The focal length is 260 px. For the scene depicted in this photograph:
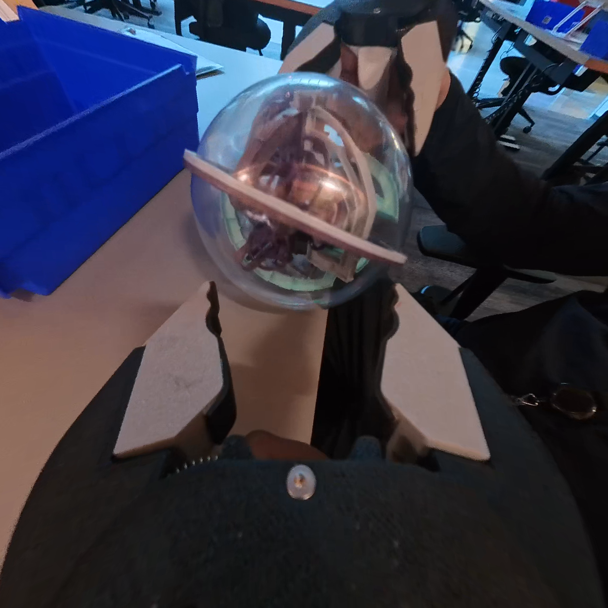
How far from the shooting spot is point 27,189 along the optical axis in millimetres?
169

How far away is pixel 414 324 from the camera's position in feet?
0.32

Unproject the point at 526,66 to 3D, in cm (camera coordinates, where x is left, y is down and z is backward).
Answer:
(-204.9, -218.9, -234.9)

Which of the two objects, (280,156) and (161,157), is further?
(161,157)

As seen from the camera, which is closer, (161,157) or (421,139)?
(421,139)

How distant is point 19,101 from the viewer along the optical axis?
0.30m

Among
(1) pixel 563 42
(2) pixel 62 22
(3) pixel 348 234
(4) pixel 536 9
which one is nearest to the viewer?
(3) pixel 348 234

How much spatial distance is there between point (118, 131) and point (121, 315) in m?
0.16

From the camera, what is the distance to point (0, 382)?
17.5cm

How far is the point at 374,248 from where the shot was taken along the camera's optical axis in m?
0.12

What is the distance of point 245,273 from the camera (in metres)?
0.14

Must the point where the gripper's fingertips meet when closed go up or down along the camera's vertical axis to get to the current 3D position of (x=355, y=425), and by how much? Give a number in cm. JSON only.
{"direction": "down", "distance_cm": 19.1}

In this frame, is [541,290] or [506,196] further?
[541,290]

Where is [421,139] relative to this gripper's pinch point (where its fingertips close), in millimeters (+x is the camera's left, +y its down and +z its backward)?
(-77, -93, -15)

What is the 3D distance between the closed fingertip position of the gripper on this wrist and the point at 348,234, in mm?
48

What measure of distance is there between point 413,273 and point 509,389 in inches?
46.66

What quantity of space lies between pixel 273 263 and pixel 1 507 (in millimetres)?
204

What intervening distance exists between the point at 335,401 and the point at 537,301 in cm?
156.8

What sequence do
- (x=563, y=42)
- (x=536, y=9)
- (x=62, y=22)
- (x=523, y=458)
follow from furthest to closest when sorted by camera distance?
(x=536, y=9) → (x=563, y=42) → (x=62, y=22) → (x=523, y=458)

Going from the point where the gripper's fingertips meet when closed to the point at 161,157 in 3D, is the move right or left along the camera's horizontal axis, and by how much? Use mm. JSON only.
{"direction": "left", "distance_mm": 159}

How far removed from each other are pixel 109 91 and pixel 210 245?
0.36m

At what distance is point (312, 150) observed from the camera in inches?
4.65

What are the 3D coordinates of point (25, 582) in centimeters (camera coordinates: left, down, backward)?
(4.5, 4.5, -4.1)

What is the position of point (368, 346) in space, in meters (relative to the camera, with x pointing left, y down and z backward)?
(-0.106, 0.070, -0.418)

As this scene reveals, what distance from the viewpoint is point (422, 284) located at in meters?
1.34

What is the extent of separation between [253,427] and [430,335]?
14.4 cm

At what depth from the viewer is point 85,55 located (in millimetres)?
304
